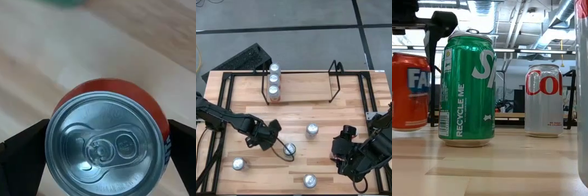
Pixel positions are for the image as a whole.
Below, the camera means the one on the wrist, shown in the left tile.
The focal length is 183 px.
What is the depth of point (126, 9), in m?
0.171
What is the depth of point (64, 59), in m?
0.203
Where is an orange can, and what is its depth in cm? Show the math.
Location: (107, 141)
Endpoints: (45, 137), (169, 137)
Apparent span = 169 − 45 = 124 px
Real span ≈ 5.9 cm
Distance = focal length × real span / apparent span = 183 × 5.9 / 124 = 8.7 cm
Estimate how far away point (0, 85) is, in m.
0.238
